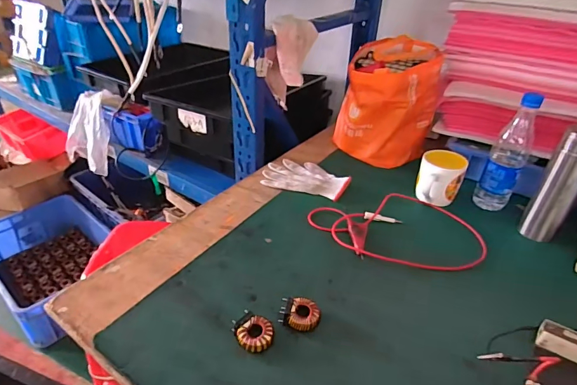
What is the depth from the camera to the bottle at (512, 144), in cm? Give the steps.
Edges: (535, 93), (485, 210)
True size across the view ~ 24.5 cm
Size in the image = sqrt((535 - 485)**2 + (210 - 93)**2) = 127 px
Focal length ~ 390 px
Distance from the camera = focal length * true size / size in the image = 390 * 24.5 / 127 = 75.2 cm
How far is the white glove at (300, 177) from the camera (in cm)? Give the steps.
Edges: (262, 169), (346, 187)
True size across the view ~ 19.4 cm
Size in the image = sqrt((346 - 262)**2 + (187 - 169)**2) = 86 px
Distance from the camera = focal length * true size / size in the image = 390 * 19.4 / 86 = 88.0 cm
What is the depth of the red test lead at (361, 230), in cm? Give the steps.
Edges: (308, 212), (487, 249)
True size across the view ~ 33.7 cm
Size in the image = sqrt((487 - 308)**2 + (249 - 212)**2) = 183 px
Distance from the camera = focal length * true size / size in the image = 390 * 33.7 / 183 = 71.8 cm
